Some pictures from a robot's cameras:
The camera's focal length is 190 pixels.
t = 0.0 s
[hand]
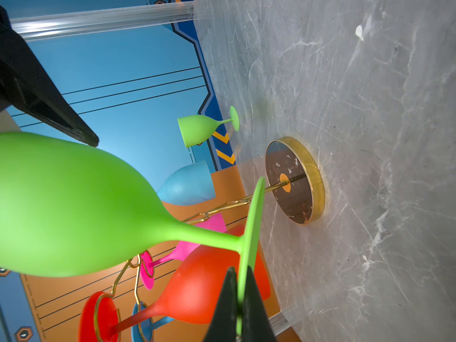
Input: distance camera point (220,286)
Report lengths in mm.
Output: 190
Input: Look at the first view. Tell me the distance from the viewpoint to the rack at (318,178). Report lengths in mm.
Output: 281
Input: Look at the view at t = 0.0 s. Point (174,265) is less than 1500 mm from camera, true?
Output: Yep.
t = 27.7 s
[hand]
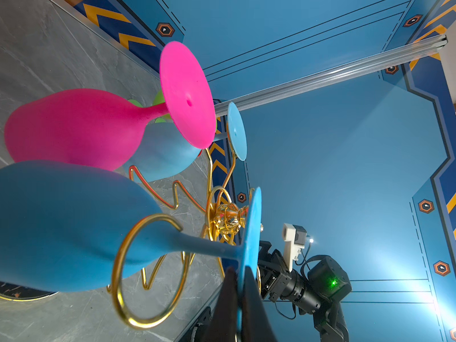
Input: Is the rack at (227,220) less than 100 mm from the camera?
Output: Nope.
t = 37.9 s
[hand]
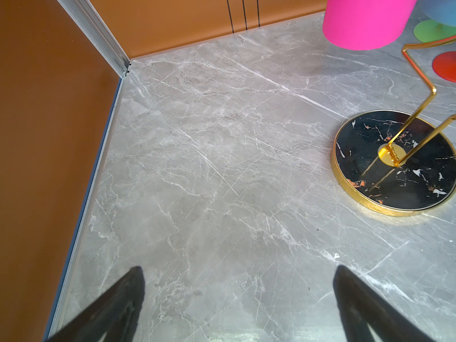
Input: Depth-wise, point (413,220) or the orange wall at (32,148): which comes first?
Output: point (413,220)
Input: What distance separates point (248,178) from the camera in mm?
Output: 320
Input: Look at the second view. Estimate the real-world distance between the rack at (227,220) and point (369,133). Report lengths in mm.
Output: 782
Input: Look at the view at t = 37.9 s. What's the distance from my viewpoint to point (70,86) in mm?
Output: 435
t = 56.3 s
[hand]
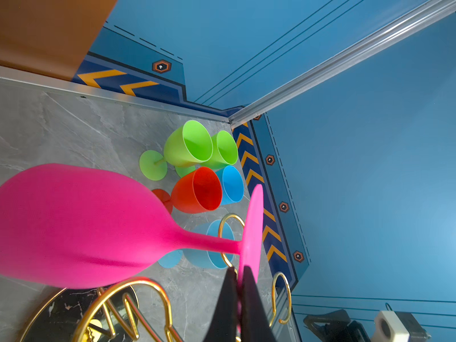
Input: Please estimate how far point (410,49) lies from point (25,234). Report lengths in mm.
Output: 862
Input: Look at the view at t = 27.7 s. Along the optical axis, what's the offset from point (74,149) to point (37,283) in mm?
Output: -62
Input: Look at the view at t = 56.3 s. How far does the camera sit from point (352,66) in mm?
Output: 619
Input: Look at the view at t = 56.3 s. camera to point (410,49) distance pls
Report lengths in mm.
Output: 530
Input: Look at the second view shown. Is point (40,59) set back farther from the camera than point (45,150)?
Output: Yep.
